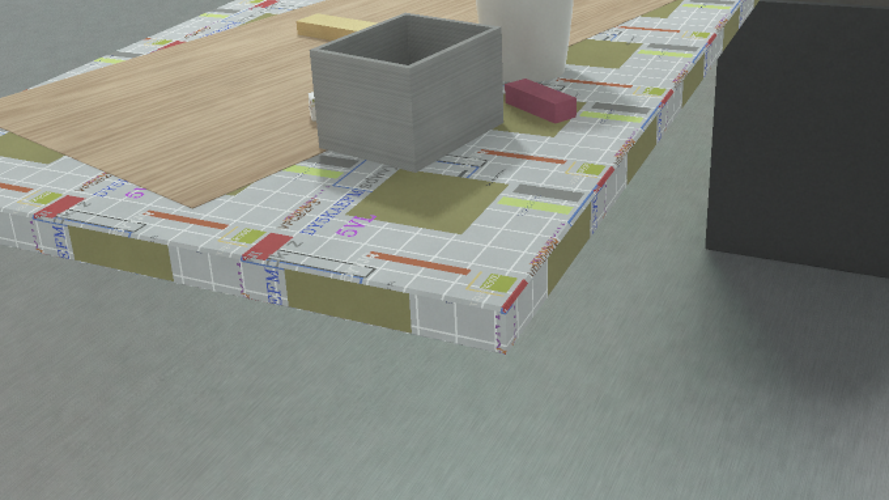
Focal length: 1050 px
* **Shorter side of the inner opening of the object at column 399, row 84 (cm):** 7.9 cm
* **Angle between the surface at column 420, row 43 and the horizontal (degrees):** 90°
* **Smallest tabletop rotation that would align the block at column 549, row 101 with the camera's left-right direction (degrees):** 56°
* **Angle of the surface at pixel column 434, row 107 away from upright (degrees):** 0°
